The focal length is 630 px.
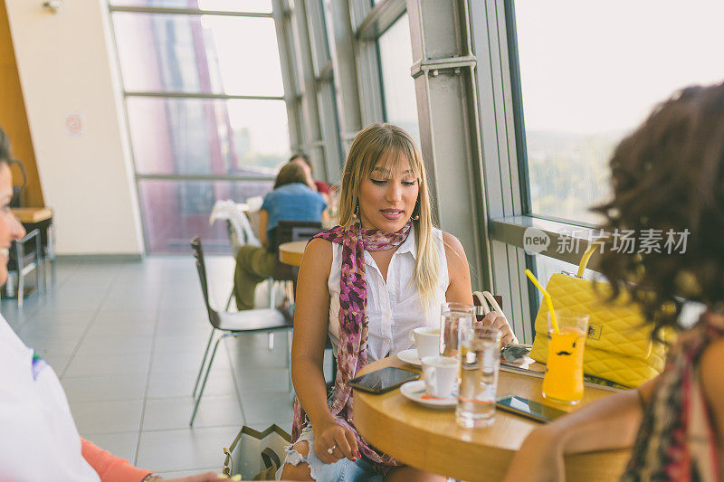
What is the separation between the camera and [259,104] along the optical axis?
8969 millimetres

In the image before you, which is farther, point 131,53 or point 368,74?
point 131,53

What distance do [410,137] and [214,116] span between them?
751cm

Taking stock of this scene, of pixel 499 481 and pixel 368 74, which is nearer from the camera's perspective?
pixel 499 481

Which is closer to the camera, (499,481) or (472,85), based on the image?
(499,481)

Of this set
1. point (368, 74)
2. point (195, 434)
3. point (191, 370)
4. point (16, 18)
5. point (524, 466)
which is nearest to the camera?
point (524, 466)

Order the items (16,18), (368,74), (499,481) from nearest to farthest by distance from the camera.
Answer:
1. (499,481)
2. (368,74)
3. (16,18)

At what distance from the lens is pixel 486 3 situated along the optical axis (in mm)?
2676

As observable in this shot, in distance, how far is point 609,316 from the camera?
1.29 m

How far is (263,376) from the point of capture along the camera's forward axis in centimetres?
376

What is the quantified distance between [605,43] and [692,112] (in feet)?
4.72

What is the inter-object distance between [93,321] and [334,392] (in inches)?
158

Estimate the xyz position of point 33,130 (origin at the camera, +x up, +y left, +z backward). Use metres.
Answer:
(1.39, 4.12, -7.86)

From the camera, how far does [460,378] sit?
3.81 ft

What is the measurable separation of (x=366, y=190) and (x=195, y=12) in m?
7.75

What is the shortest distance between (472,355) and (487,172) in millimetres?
1789

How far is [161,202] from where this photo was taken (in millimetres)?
8922

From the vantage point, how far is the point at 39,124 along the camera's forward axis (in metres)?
7.87

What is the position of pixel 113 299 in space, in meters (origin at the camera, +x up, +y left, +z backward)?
(-0.56, 2.37, -5.96)

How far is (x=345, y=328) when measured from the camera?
1.70 meters

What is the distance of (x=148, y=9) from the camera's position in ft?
27.9

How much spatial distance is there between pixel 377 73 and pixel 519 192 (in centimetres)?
277

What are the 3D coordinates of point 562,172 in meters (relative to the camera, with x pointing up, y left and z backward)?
(0.26, -0.76, -2.36)
